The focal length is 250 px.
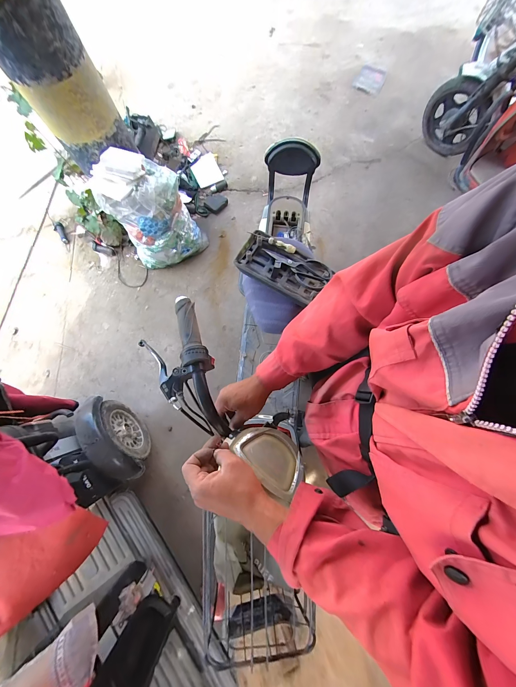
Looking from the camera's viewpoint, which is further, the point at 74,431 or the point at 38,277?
the point at 38,277

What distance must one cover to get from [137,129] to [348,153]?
40.67 inches

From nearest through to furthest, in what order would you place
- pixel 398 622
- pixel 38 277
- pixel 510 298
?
pixel 510 298 < pixel 398 622 < pixel 38 277

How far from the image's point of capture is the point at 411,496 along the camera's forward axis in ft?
0.719

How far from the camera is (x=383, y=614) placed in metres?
0.240

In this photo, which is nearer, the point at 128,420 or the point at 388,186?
the point at 128,420

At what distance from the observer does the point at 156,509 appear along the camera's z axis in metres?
1.184

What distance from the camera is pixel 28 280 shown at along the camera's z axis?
1.317m

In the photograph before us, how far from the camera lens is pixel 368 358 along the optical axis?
38.0cm

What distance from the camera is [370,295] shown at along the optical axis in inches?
13.51

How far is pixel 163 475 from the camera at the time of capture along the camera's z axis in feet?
3.961

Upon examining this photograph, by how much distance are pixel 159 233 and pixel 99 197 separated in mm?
248

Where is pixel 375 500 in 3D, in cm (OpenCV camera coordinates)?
(17.6, 23.7, 37.3)

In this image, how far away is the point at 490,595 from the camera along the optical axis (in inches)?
6.19

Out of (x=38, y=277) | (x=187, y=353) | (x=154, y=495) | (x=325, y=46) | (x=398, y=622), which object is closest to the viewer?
(x=398, y=622)

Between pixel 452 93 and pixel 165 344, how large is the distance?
5.539 feet

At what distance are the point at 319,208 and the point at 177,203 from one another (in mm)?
746

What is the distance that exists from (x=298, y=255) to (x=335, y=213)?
874mm

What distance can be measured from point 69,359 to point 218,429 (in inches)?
47.55

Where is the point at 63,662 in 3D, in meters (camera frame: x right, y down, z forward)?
(-0.464, 0.761, 0.592)

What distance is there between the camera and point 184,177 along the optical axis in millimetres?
1300

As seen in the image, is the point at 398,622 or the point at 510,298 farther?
the point at 398,622

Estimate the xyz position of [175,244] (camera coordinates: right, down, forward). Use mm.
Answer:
(-409, -490, 1226)
